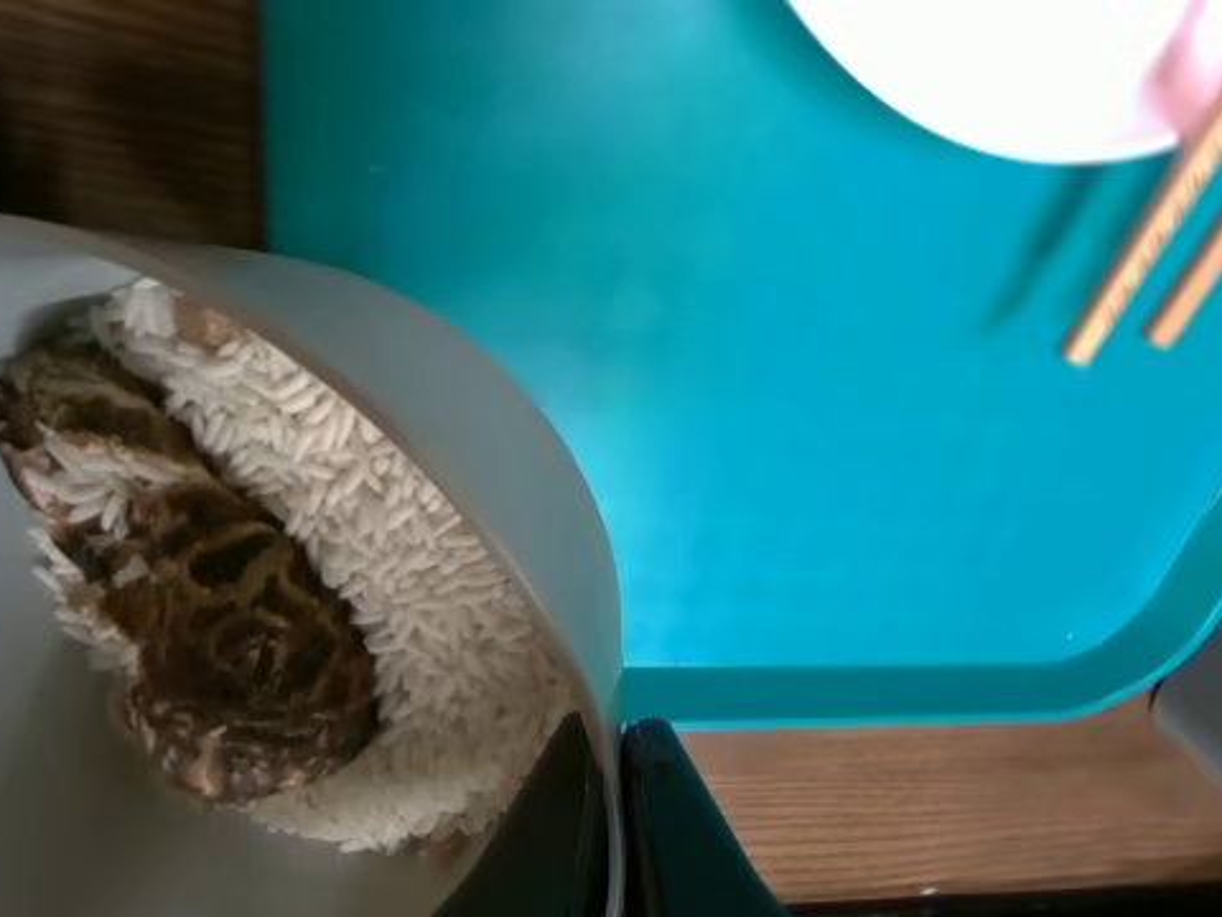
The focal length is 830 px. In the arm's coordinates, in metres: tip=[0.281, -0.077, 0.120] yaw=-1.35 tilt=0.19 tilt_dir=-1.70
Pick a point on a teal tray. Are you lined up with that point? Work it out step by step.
Teal tray: at (945, 526)
Where the gripper would land: (521, 345)
Error right in the image ≈ 0.128 m
Error up in the image ≈ -0.068 m
Image right, in the arm's axes = (cos(yaw), sin(yaw)) = (cos(-1.35), sin(-1.35)) = (0.219, -0.976)
Image up, in the arm's axes = (-sin(yaw), cos(yaw)) = (0.976, 0.219)
Move = error right * image right + error up * image up = 0.128 * (0.219, -0.976) + (-0.068) * (0.976, 0.219) = (-0.038, -0.140) m
New position = tip + move = (0.281, -0.077) + (-0.038, -0.140) = (0.243, -0.217) m
Length of the move = sqrt((-0.038)^2 + (-0.140)^2) = 0.145 m
Lined up (within 0.02 m)? 0.145 >= 0.02, so no
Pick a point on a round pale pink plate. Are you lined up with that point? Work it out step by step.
Round pale pink plate: at (1052, 80)
Where the gripper would land: (521, 345)
Error right in the image ≈ 0.118 m
Error up in the image ≈ 0.061 m
Image right, in the arm's axes = (cos(yaw), sin(yaw)) = (cos(-1.35), sin(-1.35)) = (0.219, -0.976)
Image up, in the arm's axes = (-sin(yaw), cos(yaw)) = (0.976, 0.219)
Move = error right * image right + error up * image up = 0.118 * (0.219, -0.976) + 0.061 * (0.976, 0.219) = (0.085, -0.102) m
New position = tip + move = (0.281, -0.077) + (0.085, -0.102) = (0.366, -0.179) m
Length of the move = sqrt(0.085^2 + (-0.102)^2) = 0.133 m
Lined up (within 0.02 m)? 0.133 >= 0.02, so no
